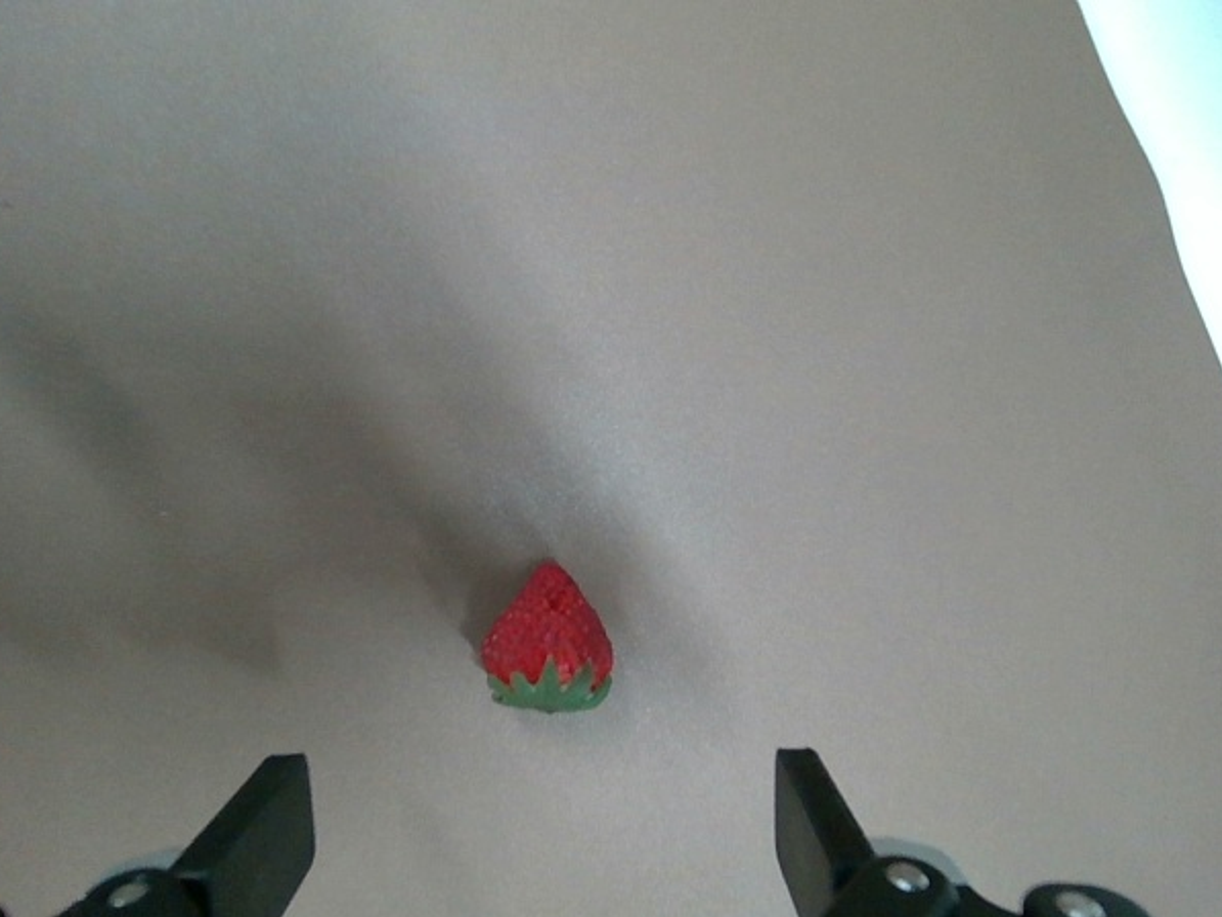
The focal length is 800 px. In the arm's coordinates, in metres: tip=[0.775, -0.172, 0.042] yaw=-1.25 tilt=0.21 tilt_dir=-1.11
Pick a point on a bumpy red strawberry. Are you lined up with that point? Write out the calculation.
Bumpy red strawberry: at (547, 656)
Spot straight below the gripper: (520, 712)
Error right in the image ≈ 0.003 m
Error up in the image ≈ 0.022 m
Image right, in the arm's axes = (cos(yaw), sin(yaw)) = (cos(-1.25), sin(-1.25)) = (0.315, -0.949)
Image up, in the arm's axes = (-sin(yaw), cos(yaw)) = (0.949, 0.315)
Move = error right · image right + error up · image up = 0.003 · (0.315, -0.949) + 0.022 · (0.949, 0.315) = (0.022, 0.004) m
New position = tip + move = (0.775, -0.172) + (0.022, 0.004) = (0.797, -0.168) m
Distance to move = √(0.022² + 0.004²) = 0.022 m
Lined up (within 0.02 m)? 0.022 ≥ 0.02, so no
